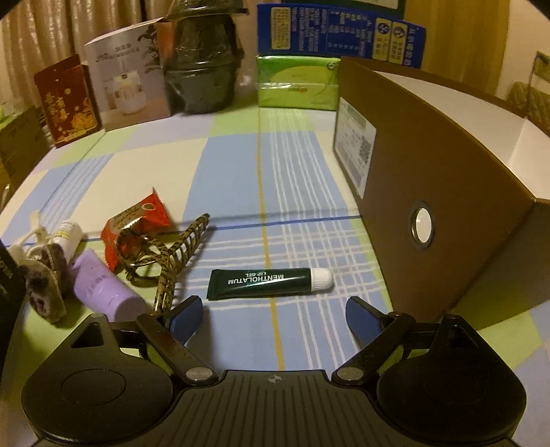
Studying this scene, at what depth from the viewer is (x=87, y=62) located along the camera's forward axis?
0.28 meters

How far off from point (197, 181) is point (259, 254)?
0.378 ft

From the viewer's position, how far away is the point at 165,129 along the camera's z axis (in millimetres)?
346

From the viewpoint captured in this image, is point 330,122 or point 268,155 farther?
point 330,122

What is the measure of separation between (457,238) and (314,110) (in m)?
0.37

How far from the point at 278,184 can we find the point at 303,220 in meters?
0.05

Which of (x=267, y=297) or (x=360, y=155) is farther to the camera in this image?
(x=360, y=155)

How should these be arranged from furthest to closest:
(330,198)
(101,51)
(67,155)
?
(67,155) > (101,51) > (330,198)

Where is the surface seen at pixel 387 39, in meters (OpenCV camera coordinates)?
(0.179, -0.314, 0.283)

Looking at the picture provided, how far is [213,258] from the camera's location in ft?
0.60

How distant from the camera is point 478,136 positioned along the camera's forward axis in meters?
0.26

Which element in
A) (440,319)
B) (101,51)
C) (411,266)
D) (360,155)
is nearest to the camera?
(440,319)

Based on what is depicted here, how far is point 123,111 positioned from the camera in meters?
0.35

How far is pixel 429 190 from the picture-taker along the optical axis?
4.24 inches

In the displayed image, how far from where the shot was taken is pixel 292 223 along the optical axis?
8.23 inches

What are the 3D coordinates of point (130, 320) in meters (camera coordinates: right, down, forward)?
(-0.085, 0.048, 0.130)

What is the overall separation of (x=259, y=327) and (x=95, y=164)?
322 mm

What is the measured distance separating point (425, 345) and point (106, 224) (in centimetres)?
23.0

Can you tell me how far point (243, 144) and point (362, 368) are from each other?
290 mm

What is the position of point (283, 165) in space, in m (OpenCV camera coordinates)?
(0.011, -0.078, 0.266)

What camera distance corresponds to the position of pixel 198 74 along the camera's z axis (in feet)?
1.03

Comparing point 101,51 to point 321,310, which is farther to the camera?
point 101,51

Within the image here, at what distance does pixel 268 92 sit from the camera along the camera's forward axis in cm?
36.7
